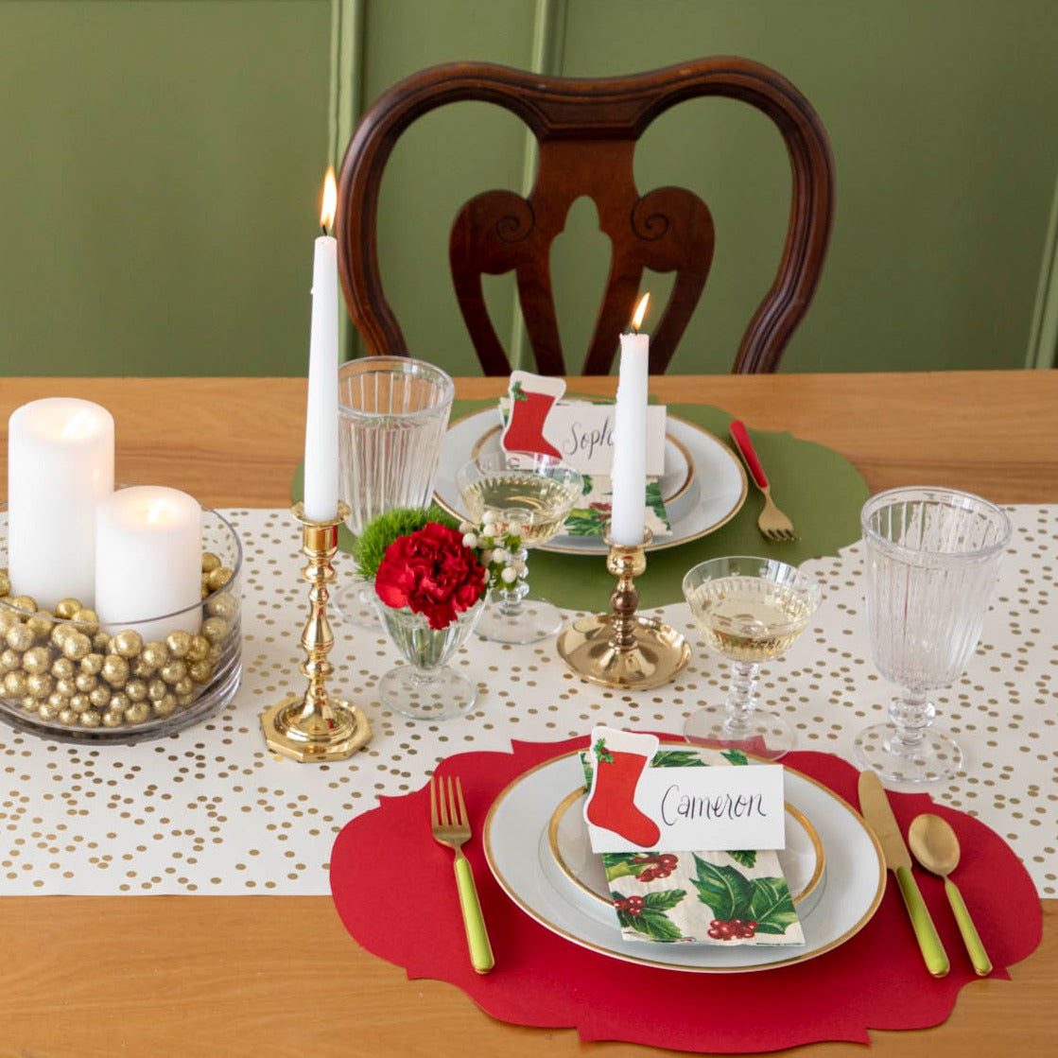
Decide: the gold rimmed dinner plate at (600, 924) or the holly print napkin at (701, 885), larger in actual size. The gold rimmed dinner plate.
Measure the straight-line distance from the green die-cut placemat at (794, 490) to the gold rimmed dinner plate at (600, 924). (in m) A rough figure will do. 0.6 m.
How far does the holly print napkin at (701, 885) sit from the gold candlestick holder at (317, 705) (m)? A rough figure will do. 0.3 m.
real length of the gold candlestick holder at (317, 705) (m)? A rough figure will do. 0.2 m.
Could you tell me whether the holly print napkin at (701, 885) would fit into a gap 0.16 m wide? Yep.
